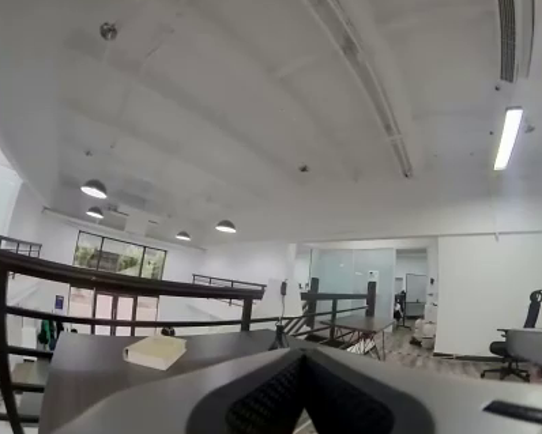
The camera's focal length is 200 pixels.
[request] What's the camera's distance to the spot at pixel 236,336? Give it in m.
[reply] Close to 1.049 meters.
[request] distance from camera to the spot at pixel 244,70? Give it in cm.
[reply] It's about 245.5 centimeters away.
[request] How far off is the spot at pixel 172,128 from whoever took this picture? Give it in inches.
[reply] 142.5 inches, roughly.
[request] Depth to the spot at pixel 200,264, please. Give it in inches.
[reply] 241.4 inches or so.
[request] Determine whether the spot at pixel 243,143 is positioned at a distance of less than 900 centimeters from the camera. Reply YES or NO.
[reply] YES.
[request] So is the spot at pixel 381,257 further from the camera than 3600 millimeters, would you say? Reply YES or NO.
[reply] YES.
